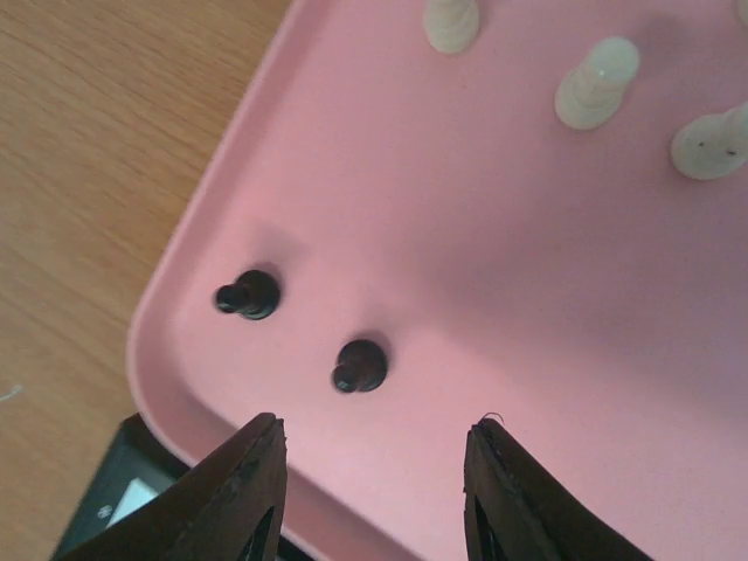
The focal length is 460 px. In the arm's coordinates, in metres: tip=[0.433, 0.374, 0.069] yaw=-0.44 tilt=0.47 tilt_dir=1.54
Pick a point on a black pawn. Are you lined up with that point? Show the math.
Black pawn: pixel (359, 371)
Where the gripper would land: (409, 390)
Offset right in the image ≈ -0.011 m
Offset up in the image ≈ 0.009 m
Image right, in the arm's axes = (cos(yaw), sin(yaw)) = (cos(-0.44), sin(-0.44)) = (0.905, -0.426)
Image up, in the arm's axes = (-sin(yaw), cos(yaw)) = (0.426, 0.905)
Move = offset right × image right + offset up × image up = -0.011 × (0.905, -0.426) + 0.009 × (0.426, 0.905) = (-0.006, 0.013) m
Goal = tip + move = (0.433, 0.374) + (-0.006, 0.013) = (0.427, 0.387) m
Length of the move = √((-0.006)² + 0.013²) = 0.014 m
Lined up (within 0.02 m)? 0.014 < 0.02, so yes
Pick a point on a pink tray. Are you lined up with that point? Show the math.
Pink tray: pixel (549, 281)
Where the gripper would land: (409, 390)
Offset right in the image ≈ 0.039 m
Offset up in the image ≈ 0.033 m
Image right, in the arm's axes = (cos(yaw), sin(yaw)) = (cos(-0.44), sin(-0.44)) = (0.905, -0.426)
Image up, in the arm's axes = (-sin(yaw), cos(yaw)) = (0.426, 0.905)
Move = offset right × image right + offset up × image up = 0.039 × (0.905, -0.426) + 0.033 × (0.426, 0.905) = (0.049, 0.013) m
Goal = tip + move = (0.433, 0.374) + (0.049, 0.013) = (0.482, 0.387) m
Length of the move = √(0.049² + 0.013²) = 0.051 m
Lined up (within 0.02 m)? 0.051 ≥ 0.02, so no
